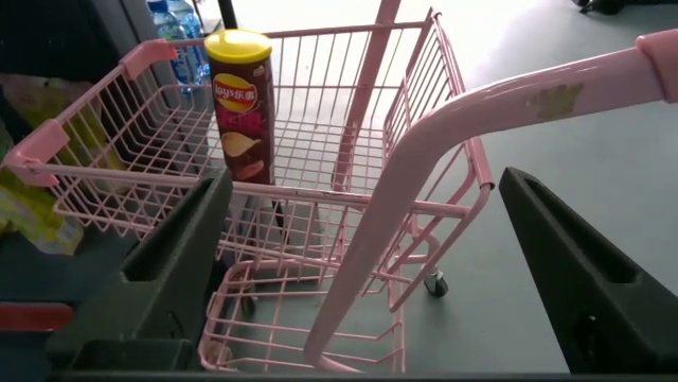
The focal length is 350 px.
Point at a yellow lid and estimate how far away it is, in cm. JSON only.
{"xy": [234, 46], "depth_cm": 34.4}
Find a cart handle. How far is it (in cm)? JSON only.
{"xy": [618, 80], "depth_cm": 15.7}
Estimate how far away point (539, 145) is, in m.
1.366
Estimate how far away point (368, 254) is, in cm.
27.1
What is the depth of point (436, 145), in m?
0.196
